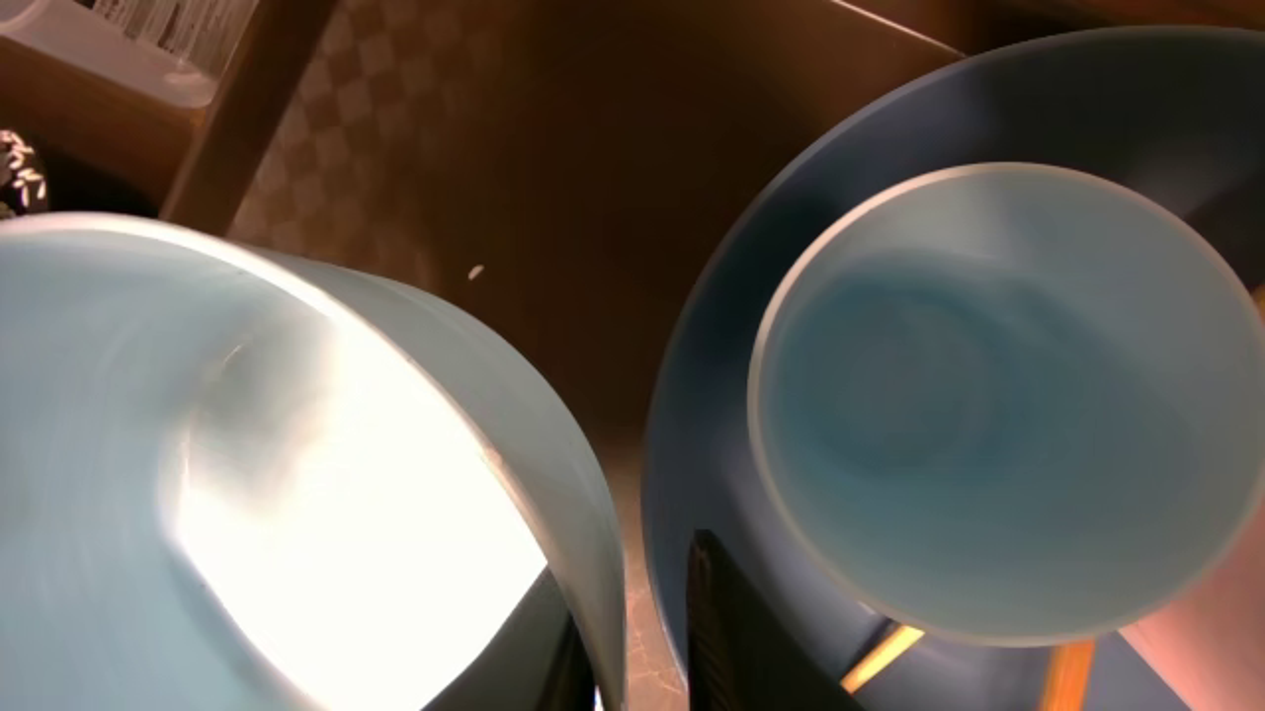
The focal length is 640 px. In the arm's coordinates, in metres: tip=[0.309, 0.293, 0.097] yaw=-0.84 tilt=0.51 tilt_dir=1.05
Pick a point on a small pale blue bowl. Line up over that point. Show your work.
Small pale blue bowl: at (989, 395)
Spot straight below the gripper: (668, 513)
Offset right in the image ≈ 0.083 m
Offset up in the image ≈ 0.028 m
Image right, in the arm's axes = (cos(yaw), sin(yaw)) = (cos(-0.84), sin(-0.84)) = (0.667, -0.745)
Image up, in the arm's axes = (-sin(yaw), cos(yaw)) = (0.745, 0.667)
Move = offset right × image right + offset up × image up = 0.083 × (0.667, -0.745) + 0.028 × (0.745, 0.667) = (0.076, -0.043) m
Target = tip + move = (0.309, 0.293) + (0.076, -0.043) = (0.385, 0.250) m
Length of the move = √(0.076² + (-0.043)²) = 0.087 m
Lined up already (within 0.02 m)? 0.087 ≥ 0.02, so no
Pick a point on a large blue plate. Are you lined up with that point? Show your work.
Large blue plate: at (692, 395)
Spot straight below the gripper: (668, 513)
Offset right in the image ≈ 0.006 m
Offset up in the image ≈ 0.027 m
Image right, in the arm's axes = (cos(yaw), sin(yaw)) = (cos(-0.84), sin(-0.84)) = (0.667, -0.745)
Image up, in the arm's axes = (-sin(yaw), cos(yaw)) = (0.745, 0.667)
Move = offset right × image right + offset up × image up = 0.006 × (0.667, -0.745) + 0.027 × (0.745, 0.667) = (0.024, 0.014) m
Target = tip + move = (0.309, 0.293) + (0.024, 0.014) = (0.333, 0.307) m
Length of the move = √(0.024² + 0.014²) = 0.028 m
Lined up (within 0.02 m)? 0.028 ≥ 0.02, so no
